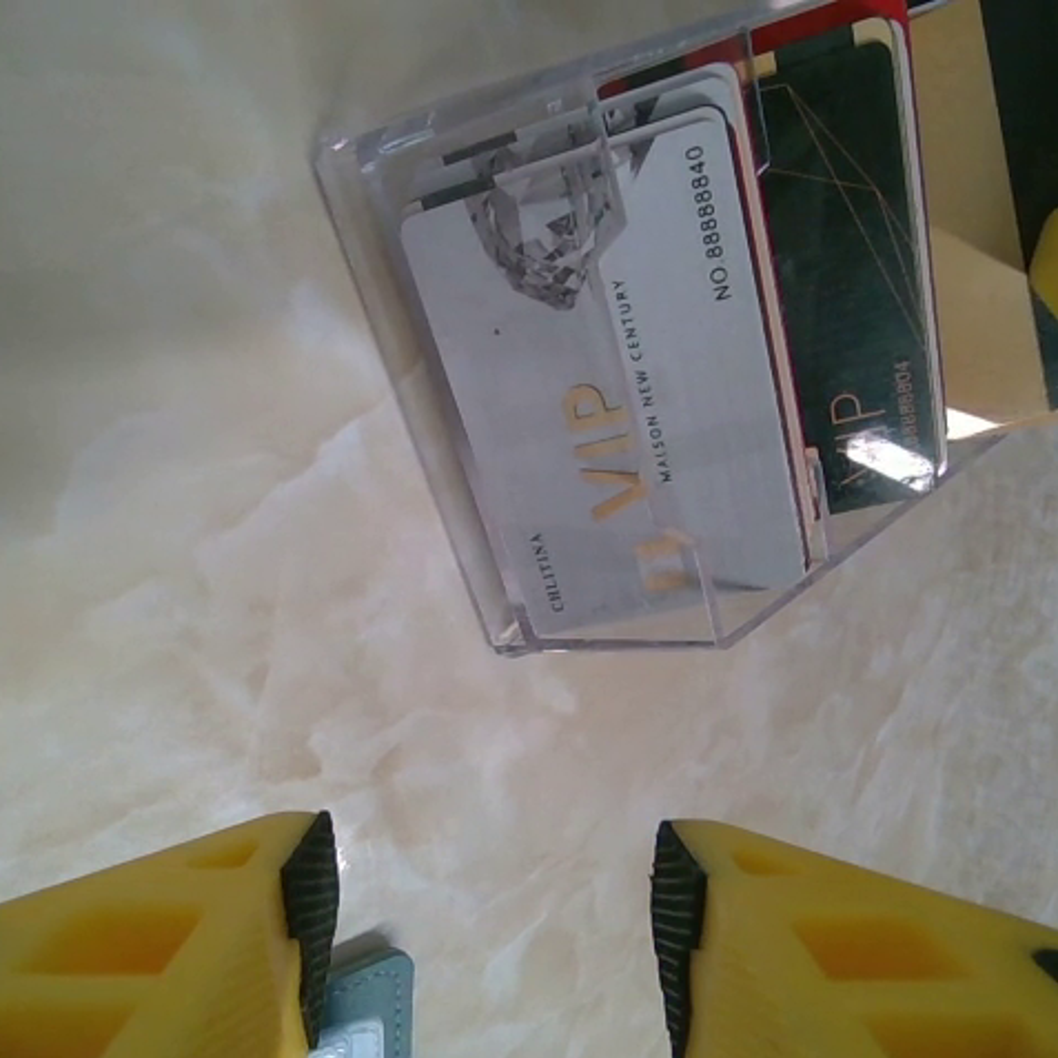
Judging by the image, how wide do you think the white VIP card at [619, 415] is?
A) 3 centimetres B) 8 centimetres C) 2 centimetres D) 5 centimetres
D
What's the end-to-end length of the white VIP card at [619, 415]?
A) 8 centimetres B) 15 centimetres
A
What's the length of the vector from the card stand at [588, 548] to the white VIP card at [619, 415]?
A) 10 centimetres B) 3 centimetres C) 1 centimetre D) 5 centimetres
B
